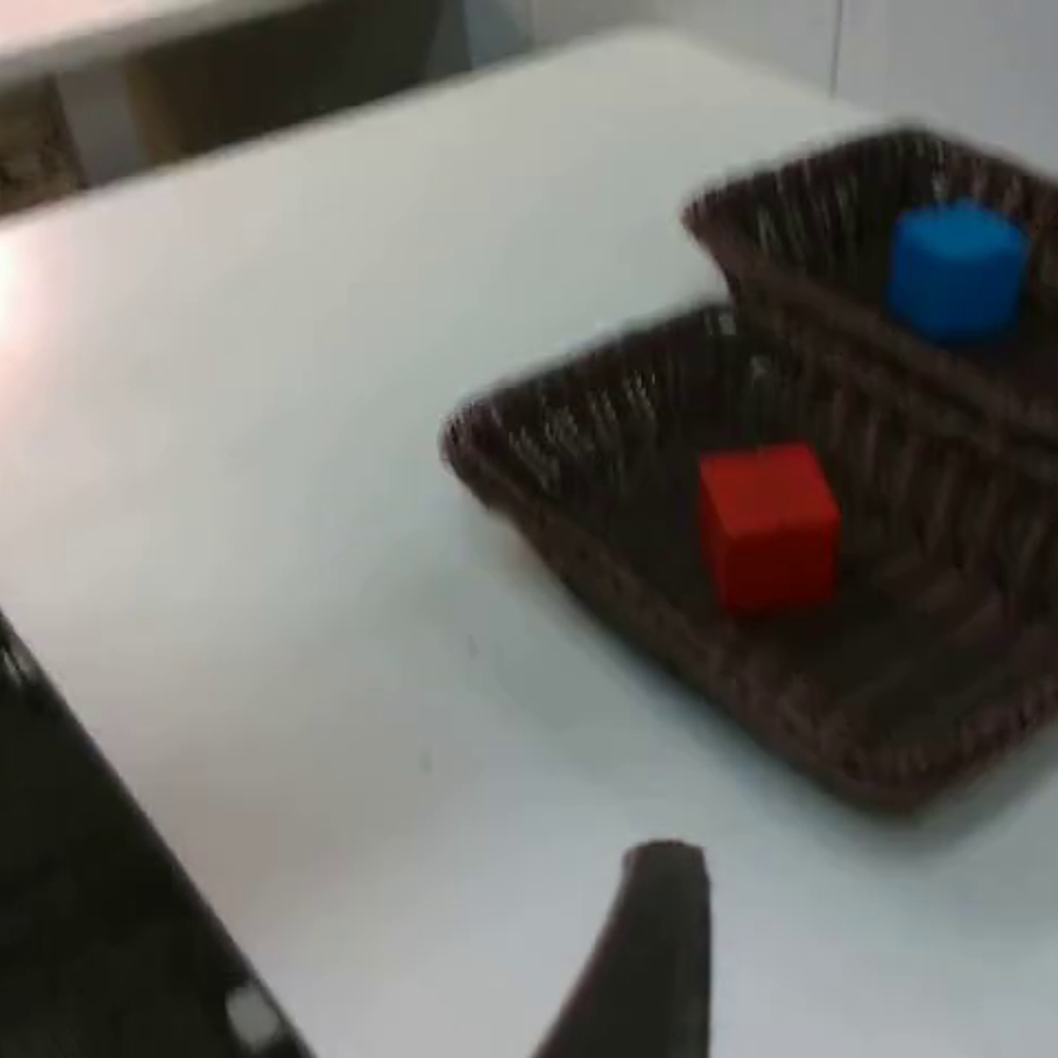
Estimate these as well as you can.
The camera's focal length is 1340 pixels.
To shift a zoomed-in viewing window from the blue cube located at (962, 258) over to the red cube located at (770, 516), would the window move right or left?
left
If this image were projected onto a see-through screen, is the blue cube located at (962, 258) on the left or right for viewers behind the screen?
left
